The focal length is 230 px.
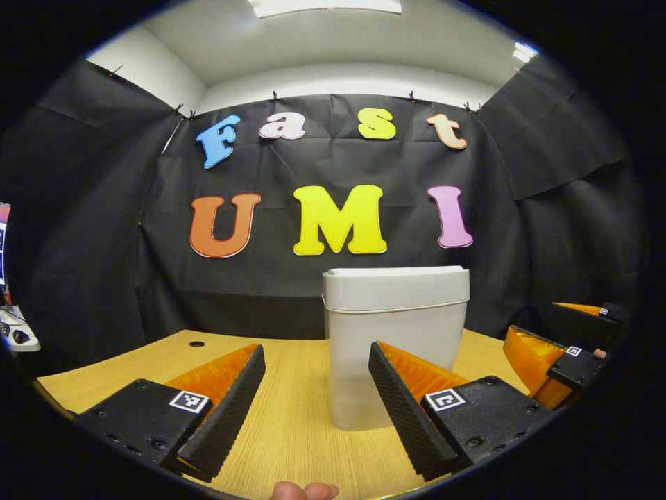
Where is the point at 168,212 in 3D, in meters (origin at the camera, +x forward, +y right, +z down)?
(0.702, -0.655, -0.176)

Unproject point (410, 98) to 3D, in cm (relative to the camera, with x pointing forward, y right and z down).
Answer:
(88.0, 43.6, -93.5)

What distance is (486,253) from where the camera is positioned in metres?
0.73

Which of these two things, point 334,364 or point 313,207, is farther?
point 313,207

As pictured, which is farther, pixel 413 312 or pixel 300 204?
pixel 300 204

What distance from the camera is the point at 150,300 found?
0.63 m

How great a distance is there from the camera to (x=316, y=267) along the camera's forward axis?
731mm

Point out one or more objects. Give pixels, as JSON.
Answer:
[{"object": "white garbage bin", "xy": [393, 340]}, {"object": "wooden table", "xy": [295, 423]}]

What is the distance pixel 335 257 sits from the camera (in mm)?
740

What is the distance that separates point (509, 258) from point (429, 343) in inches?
30.32

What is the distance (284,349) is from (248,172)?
73.3 centimetres

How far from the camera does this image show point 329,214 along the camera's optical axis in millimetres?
754

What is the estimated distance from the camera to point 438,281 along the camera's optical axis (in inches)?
8.51

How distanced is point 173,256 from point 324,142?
79.2cm

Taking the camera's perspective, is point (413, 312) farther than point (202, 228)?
No

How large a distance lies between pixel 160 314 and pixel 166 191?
0.58 metres

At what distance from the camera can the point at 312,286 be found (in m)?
0.72

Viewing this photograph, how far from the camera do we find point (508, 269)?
0.68 metres
